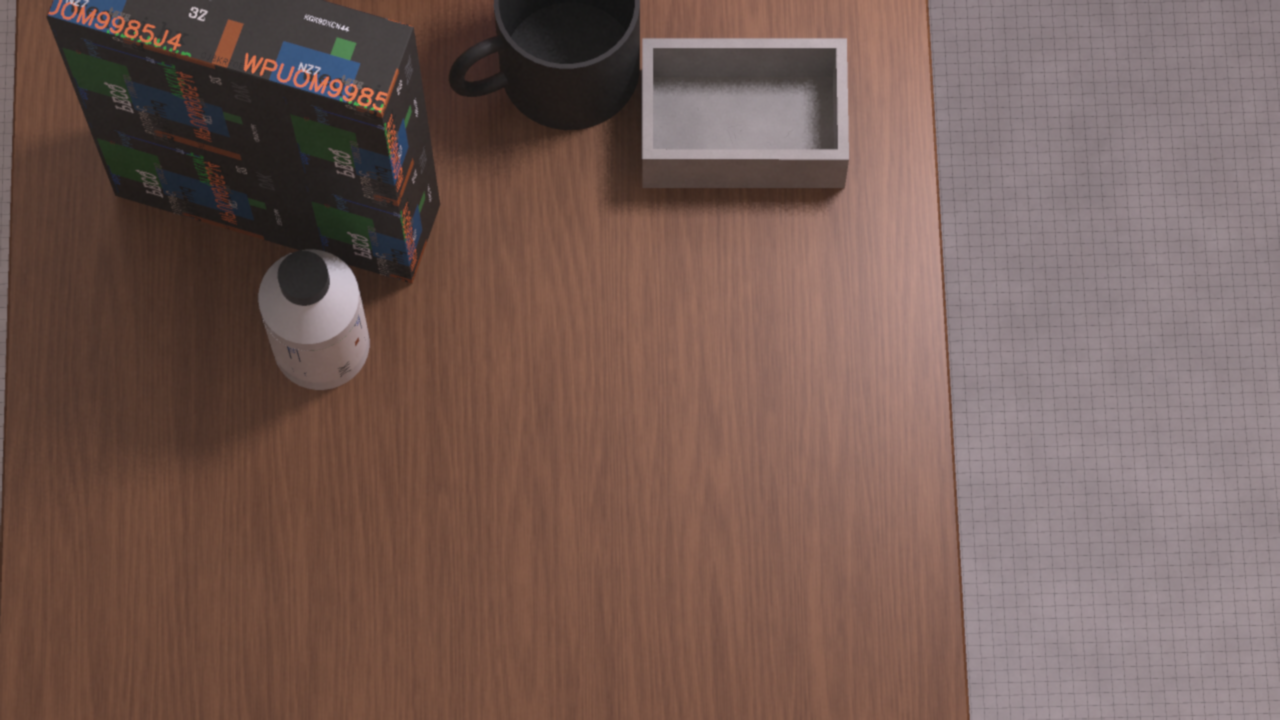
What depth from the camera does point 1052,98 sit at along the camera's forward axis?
10.637 feet

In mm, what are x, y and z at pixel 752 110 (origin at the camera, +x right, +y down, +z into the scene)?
(71, -158, 2293)

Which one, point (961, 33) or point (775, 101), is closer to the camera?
point (775, 101)

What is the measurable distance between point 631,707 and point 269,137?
0.406 metres

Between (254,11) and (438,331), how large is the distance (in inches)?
12.07

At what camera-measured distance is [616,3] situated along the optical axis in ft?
7.506

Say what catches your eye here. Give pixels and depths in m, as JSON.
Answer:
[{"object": "box", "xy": [261, 119], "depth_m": 2.064}, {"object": "bottle", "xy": [314, 319], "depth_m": 2.144}]

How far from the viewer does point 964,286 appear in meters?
3.185

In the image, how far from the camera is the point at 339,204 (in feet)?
7.087

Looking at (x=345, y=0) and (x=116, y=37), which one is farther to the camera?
(x=345, y=0)

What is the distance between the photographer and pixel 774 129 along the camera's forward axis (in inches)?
90.13

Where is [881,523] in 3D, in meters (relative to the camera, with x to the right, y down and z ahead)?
(0.148, 0.100, 2.210)

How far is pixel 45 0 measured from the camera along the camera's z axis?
232.2 centimetres

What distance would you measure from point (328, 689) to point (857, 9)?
55.3 centimetres

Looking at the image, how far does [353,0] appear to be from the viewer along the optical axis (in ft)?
7.616

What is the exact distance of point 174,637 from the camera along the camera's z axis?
86.14 inches

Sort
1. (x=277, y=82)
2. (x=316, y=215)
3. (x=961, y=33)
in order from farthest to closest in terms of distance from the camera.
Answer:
(x=961, y=33)
(x=316, y=215)
(x=277, y=82)

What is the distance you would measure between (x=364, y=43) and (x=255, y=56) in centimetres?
6.1
